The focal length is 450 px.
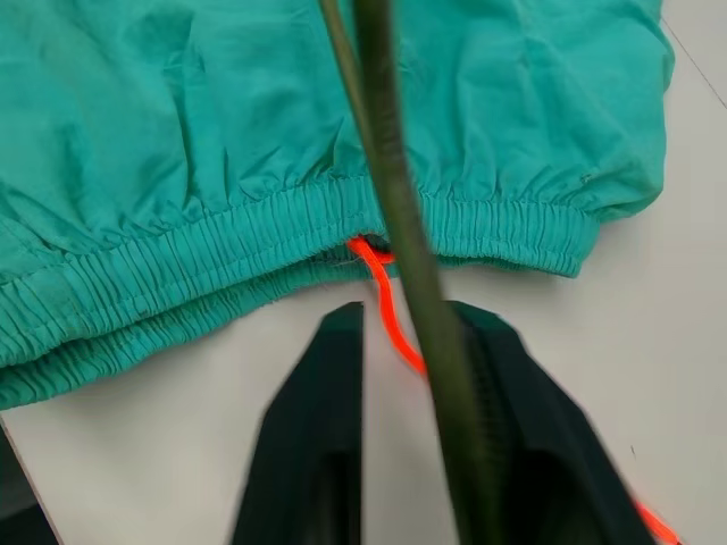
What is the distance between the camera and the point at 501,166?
173mm

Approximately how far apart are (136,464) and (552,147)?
0.625 ft

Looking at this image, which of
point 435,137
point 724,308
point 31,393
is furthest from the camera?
point 724,308

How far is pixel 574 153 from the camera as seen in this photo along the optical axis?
0.174 meters

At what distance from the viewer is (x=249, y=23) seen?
15.9cm

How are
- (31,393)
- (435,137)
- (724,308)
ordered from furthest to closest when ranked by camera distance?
(724,308)
(435,137)
(31,393)

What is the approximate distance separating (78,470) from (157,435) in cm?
2.6

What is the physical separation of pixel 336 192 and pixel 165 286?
63 mm

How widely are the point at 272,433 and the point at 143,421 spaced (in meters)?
0.106

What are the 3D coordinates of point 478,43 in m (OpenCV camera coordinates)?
(0.050, -0.095, 0.184)

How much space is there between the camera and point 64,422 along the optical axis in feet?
0.477

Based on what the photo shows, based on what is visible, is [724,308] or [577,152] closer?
[577,152]

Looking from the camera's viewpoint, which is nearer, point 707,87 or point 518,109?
point 518,109

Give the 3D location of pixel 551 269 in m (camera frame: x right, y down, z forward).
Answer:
(0.071, -0.001, 0.164)

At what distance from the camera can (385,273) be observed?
15.9 centimetres

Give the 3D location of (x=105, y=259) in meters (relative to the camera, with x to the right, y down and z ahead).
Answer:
(-0.075, -0.004, 0.132)

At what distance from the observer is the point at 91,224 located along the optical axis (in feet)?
0.442

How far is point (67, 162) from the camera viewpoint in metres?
0.139

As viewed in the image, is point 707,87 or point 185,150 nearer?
point 185,150

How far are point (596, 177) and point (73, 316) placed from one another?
18.3 centimetres

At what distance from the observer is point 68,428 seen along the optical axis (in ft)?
0.476

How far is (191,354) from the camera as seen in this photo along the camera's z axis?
158mm

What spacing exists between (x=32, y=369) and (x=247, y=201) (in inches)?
3.17
